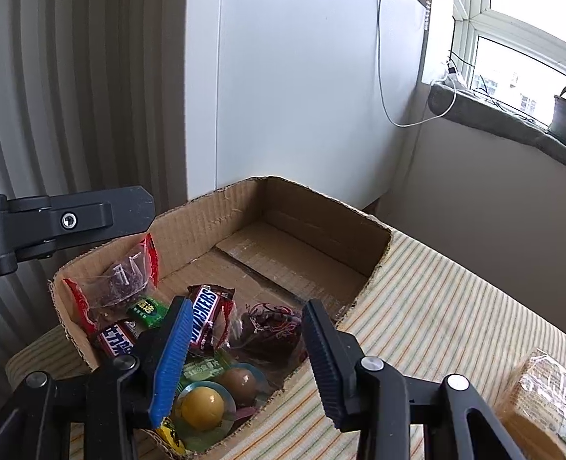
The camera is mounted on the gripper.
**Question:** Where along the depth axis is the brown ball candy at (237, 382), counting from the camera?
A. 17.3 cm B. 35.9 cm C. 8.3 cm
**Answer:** A. 17.3 cm

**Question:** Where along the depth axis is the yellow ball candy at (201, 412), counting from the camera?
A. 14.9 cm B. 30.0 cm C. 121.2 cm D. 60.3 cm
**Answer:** A. 14.9 cm

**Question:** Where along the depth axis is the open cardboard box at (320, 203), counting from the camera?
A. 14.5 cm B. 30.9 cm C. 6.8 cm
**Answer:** B. 30.9 cm

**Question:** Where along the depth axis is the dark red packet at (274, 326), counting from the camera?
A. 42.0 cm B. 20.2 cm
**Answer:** B. 20.2 cm

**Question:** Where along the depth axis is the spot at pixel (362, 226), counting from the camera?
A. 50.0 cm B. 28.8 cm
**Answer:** B. 28.8 cm

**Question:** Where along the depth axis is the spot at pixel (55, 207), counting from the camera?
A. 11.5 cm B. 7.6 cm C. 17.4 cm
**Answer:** B. 7.6 cm

